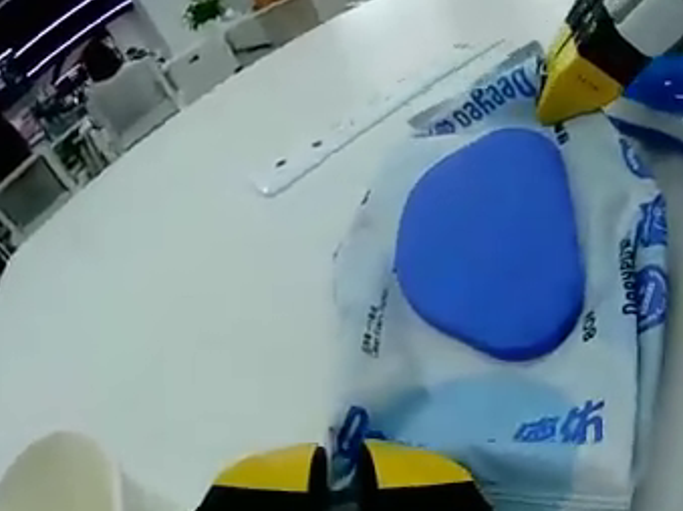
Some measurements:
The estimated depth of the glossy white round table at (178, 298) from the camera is 10.9 in.
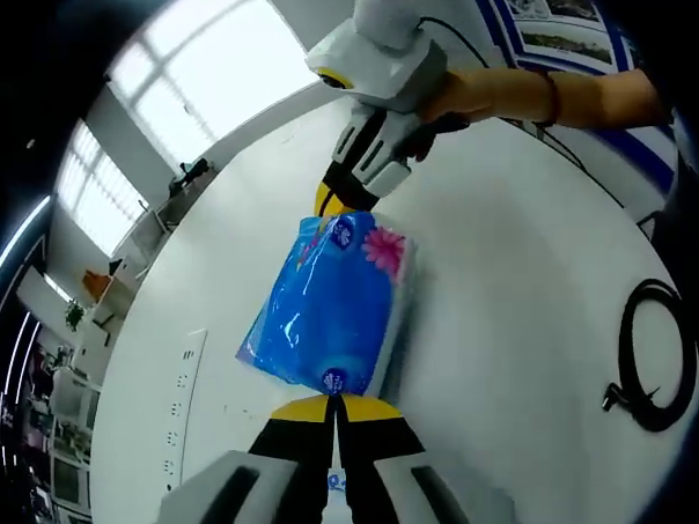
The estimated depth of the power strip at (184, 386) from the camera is 9.1 in.
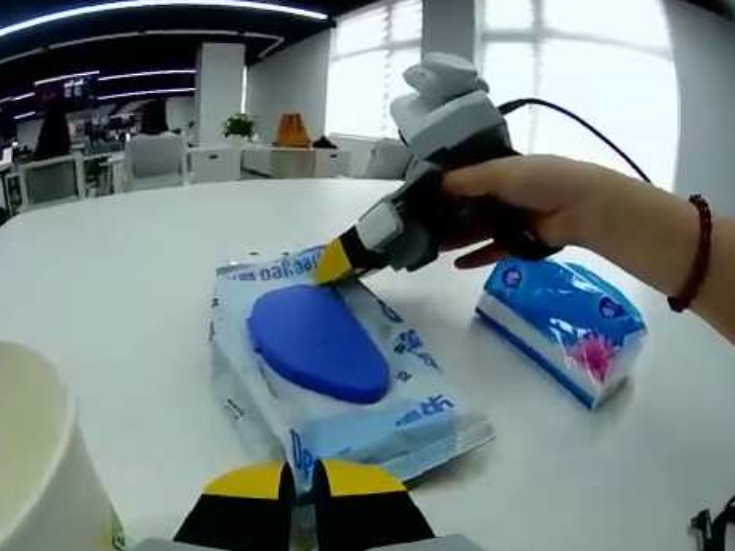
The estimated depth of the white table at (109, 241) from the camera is 13.8 in.
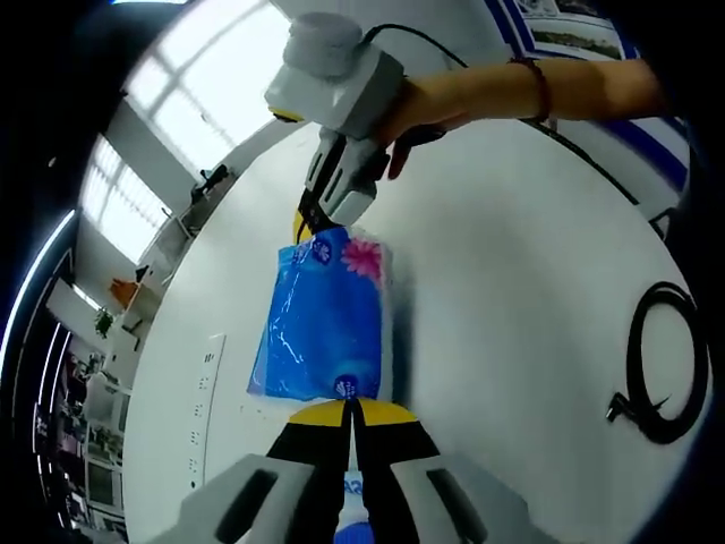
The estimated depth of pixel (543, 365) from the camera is 4.5 in.
